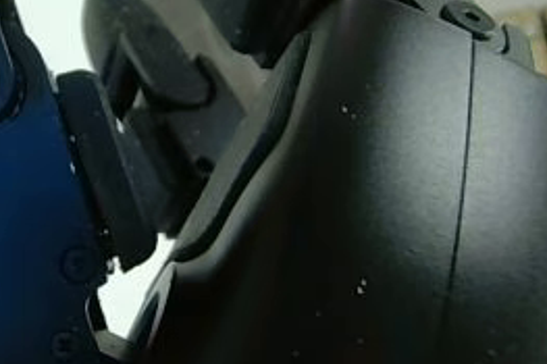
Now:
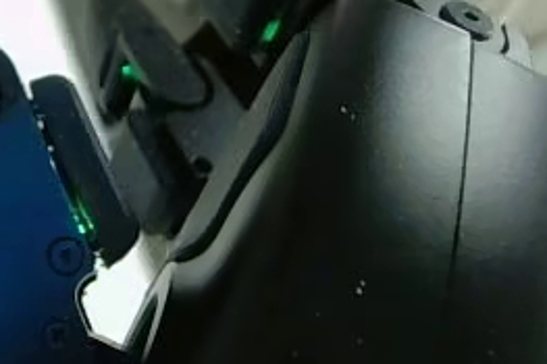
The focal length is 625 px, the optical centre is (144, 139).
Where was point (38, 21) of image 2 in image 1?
out of view
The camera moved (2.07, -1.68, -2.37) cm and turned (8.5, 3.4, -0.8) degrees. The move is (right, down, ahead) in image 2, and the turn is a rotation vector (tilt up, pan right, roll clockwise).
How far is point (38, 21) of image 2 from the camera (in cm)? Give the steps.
Match in image 1: out of view, so can't triangulate
Depth ≈ 57.7 cm
